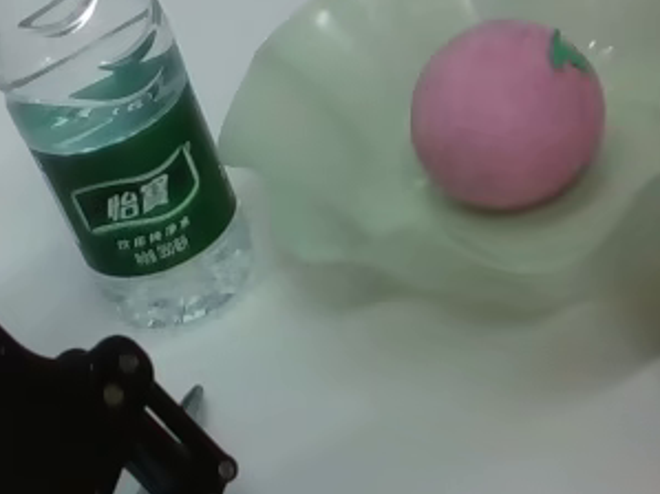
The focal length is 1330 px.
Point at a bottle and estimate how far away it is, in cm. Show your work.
Position in the image: (76, 38)
Edges: (9, 106), (168, 31)
Span in pixels = √((168 - 9)² + (106 - 31)²) = 176 px
Actual span ≈ 5.6 cm
Depth = focal length × actual span / span in pixels = 1330 × 5.6 / 176 = 42.3 cm
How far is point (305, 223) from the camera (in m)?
0.42
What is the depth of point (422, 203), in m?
0.47
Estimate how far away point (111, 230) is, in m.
0.44
